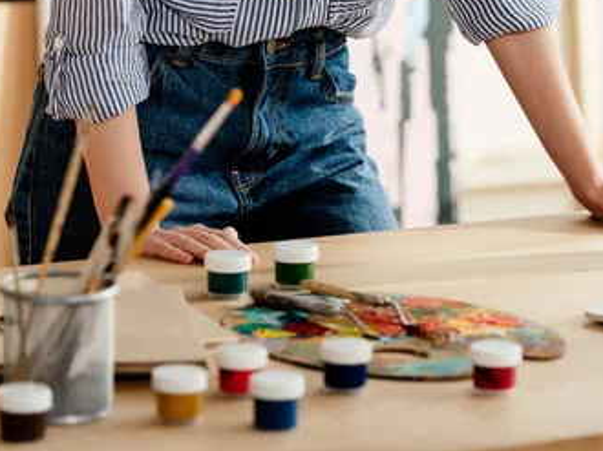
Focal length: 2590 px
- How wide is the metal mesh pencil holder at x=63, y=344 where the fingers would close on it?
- 0.08 m
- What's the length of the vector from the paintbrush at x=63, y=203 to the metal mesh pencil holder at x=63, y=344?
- 0.09 m
